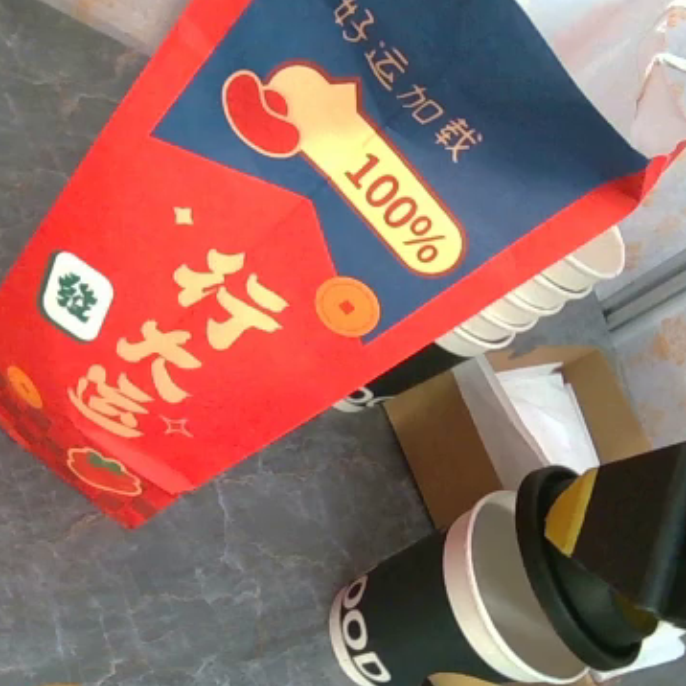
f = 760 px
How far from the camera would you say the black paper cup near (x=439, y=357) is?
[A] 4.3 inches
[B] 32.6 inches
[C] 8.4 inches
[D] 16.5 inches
[D] 16.5 inches
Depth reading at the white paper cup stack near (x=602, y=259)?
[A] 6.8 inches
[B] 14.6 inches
[B] 14.6 inches
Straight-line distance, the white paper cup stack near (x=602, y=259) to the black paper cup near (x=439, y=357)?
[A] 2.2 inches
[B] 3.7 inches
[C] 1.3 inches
[B] 3.7 inches
